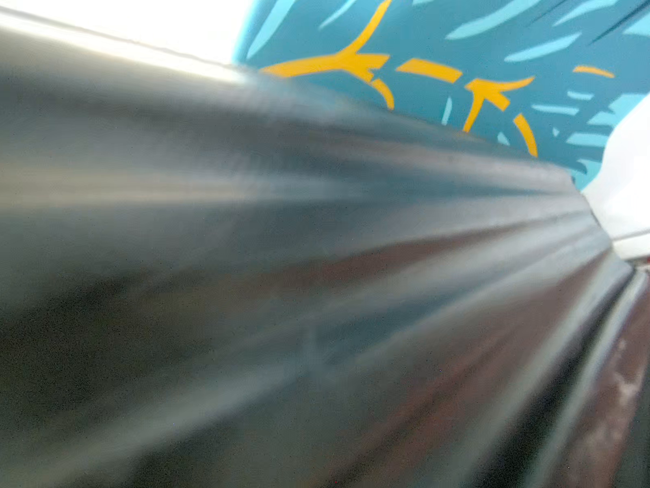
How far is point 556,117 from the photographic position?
20.8 centimetres

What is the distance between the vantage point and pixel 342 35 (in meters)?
0.172

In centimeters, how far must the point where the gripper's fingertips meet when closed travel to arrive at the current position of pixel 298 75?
19.1

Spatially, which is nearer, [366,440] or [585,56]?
[366,440]

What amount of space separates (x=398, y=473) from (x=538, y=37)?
21.7 centimetres

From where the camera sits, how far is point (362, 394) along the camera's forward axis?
90 millimetres

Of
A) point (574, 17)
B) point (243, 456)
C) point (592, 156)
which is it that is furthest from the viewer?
point (592, 156)

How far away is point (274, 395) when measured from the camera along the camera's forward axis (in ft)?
0.247

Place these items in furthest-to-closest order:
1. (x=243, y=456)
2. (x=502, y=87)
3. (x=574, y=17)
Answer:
(x=502, y=87)
(x=574, y=17)
(x=243, y=456)

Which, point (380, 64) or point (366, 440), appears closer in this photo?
point (366, 440)

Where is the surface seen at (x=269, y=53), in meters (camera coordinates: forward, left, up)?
(0.183, 0.039, 0.122)

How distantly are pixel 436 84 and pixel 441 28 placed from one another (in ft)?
0.111

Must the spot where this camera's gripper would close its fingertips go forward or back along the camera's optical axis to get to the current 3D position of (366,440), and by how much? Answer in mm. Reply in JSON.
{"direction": "back", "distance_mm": 26}

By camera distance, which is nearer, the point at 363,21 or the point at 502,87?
the point at 363,21

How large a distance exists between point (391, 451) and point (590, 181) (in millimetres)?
294

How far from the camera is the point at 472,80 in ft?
0.624

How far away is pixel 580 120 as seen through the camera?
0.684 feet

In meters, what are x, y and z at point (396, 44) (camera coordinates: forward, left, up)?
(0.174, -0.044, 0.116)

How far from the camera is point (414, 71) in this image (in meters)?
0.188

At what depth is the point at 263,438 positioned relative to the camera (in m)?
0.068

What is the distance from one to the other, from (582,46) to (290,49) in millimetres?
172

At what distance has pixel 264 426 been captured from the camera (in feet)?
0.228

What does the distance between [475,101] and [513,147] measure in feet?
0.190

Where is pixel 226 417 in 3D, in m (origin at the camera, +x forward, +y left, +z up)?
(0.067, 0.025, -0.040)

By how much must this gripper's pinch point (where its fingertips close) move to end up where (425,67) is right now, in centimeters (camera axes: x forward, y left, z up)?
(8.9, -7.3, 15.8)
